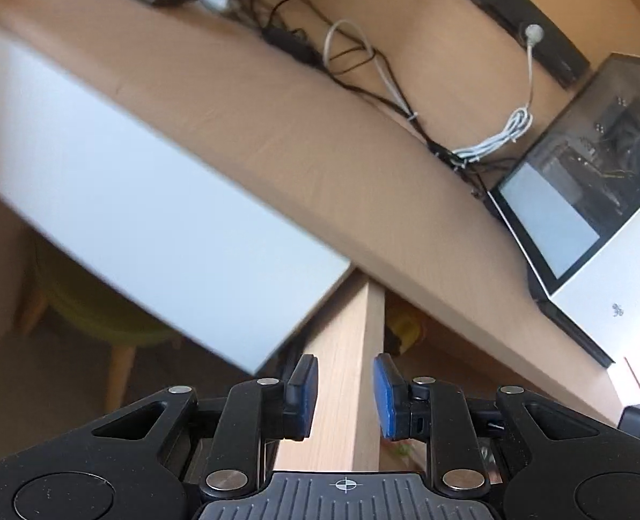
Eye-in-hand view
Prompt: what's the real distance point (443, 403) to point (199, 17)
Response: The actual distance between point (443, 403) and point (199, 17) is close to 61.0 centimeters.

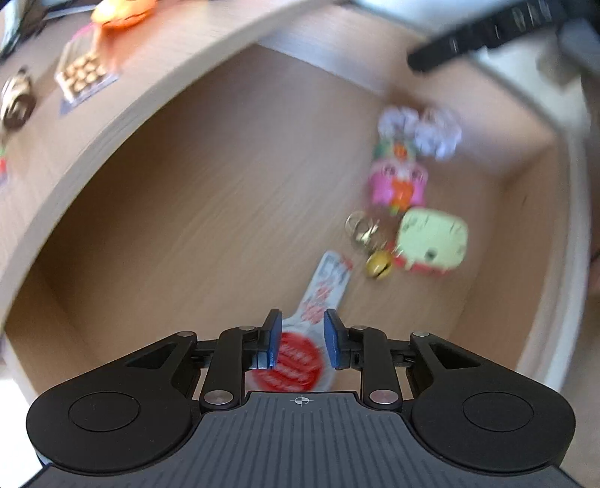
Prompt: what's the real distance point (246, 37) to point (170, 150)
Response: The actual distance between point (246, 37) and point (170, 150) is close to 13.1 centimeters.

